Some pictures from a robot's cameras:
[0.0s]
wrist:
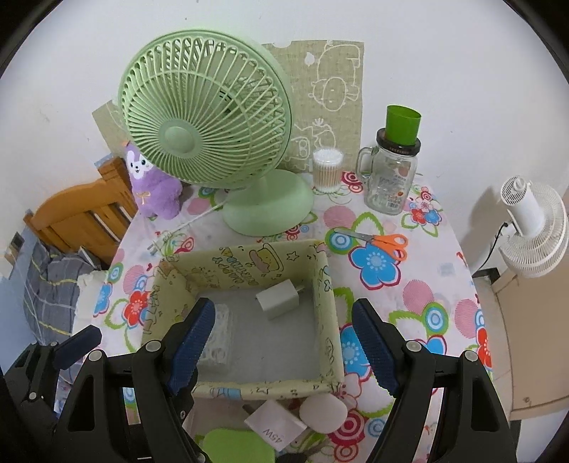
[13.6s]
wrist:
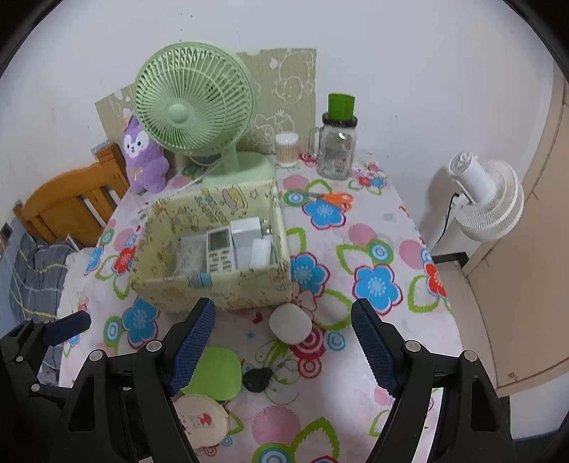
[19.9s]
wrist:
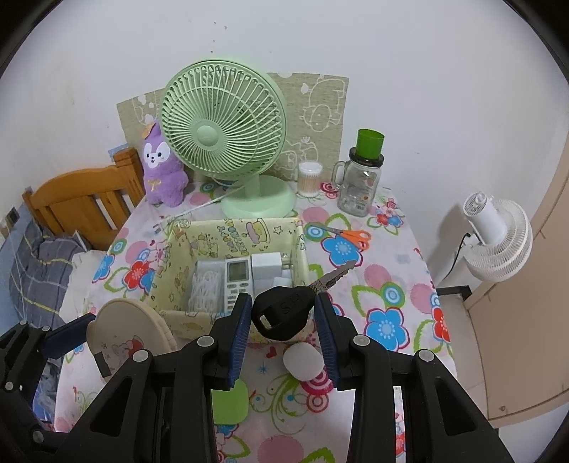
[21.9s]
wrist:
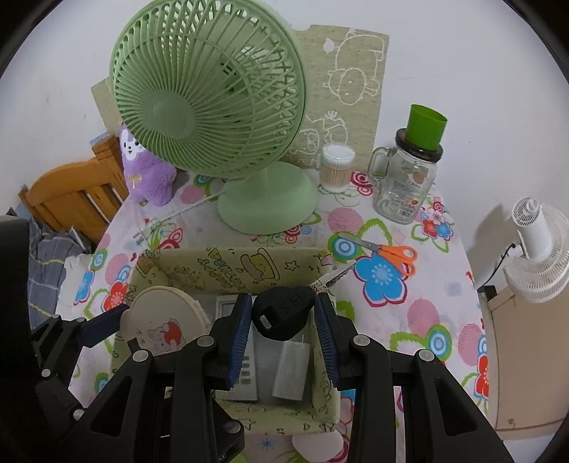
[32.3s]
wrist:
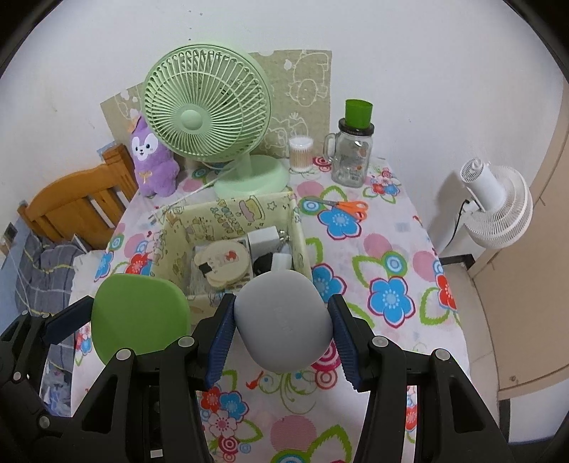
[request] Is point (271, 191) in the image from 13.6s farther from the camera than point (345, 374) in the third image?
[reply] yes
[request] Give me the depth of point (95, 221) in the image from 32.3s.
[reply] about 65.1 cm
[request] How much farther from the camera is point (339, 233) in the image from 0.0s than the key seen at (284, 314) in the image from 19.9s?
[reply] 23.8 cm
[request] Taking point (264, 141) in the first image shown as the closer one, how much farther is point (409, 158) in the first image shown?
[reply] about 6.6 cm
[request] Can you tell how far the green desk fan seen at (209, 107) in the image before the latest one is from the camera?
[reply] about 13.5 cm
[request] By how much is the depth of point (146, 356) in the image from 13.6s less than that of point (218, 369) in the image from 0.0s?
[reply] 16.9 cm
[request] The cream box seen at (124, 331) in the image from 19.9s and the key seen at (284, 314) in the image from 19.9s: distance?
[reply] about 10.0 cm
